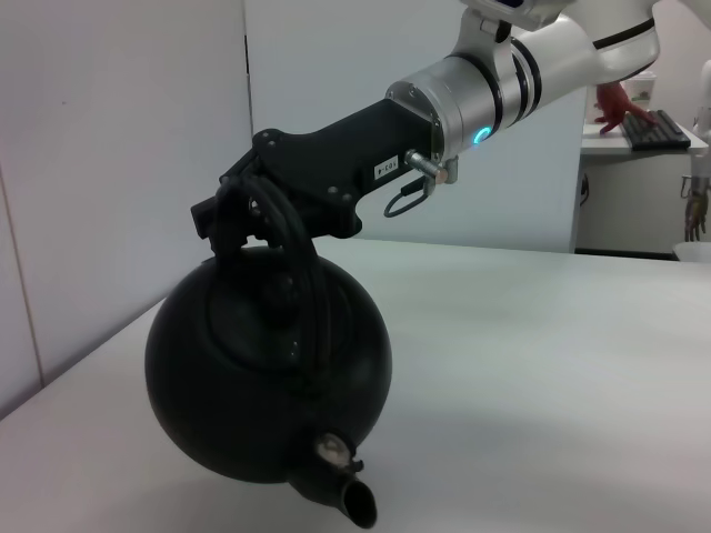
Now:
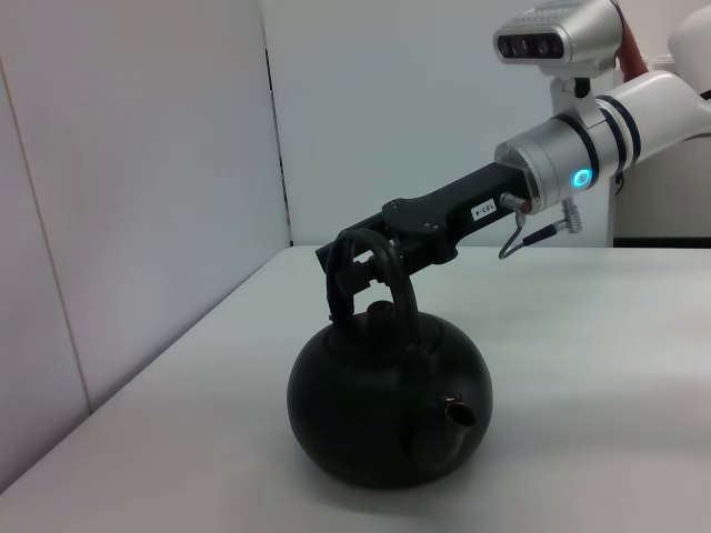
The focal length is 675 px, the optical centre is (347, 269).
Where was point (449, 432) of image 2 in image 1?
moved
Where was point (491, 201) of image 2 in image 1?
moved
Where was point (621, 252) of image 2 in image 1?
[577, 258]
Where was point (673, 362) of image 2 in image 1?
[616, 365]
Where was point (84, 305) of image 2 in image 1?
[42, 276]
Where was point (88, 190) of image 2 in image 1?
[52, 160]
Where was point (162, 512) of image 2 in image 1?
[108, 483]
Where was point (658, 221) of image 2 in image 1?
[618, 234]
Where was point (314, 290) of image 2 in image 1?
hidden
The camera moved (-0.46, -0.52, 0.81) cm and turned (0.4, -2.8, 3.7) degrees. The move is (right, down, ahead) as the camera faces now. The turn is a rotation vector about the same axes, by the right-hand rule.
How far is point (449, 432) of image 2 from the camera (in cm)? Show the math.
In image 1: it moved, so can't triangulate
Depth by eye: about 38.1 cm
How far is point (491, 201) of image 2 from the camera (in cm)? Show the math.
In image 1: it moved, so can't triangulate
Depth by eye: about 44.5 cm
